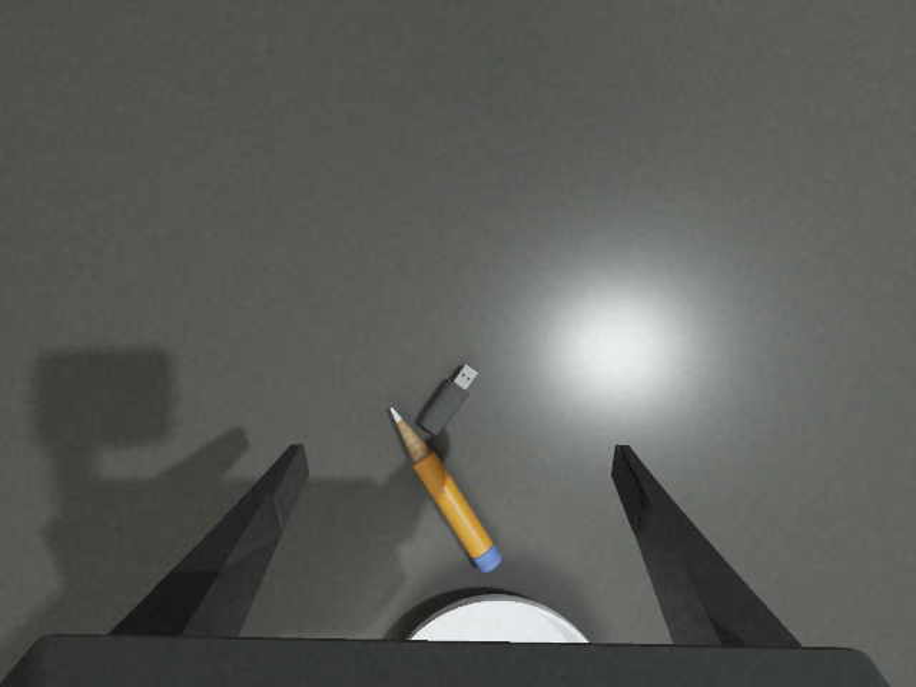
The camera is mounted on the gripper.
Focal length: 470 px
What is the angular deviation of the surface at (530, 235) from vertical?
90 degrees
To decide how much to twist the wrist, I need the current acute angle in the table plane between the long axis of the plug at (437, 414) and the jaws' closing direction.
54 degrees
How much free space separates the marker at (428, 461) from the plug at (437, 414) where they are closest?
5 mm
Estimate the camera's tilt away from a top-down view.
3 degrees
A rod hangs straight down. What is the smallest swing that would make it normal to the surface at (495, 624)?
0 degrees
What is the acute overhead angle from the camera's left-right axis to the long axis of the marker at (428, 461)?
57 degrees
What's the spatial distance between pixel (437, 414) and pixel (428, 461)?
25 mm
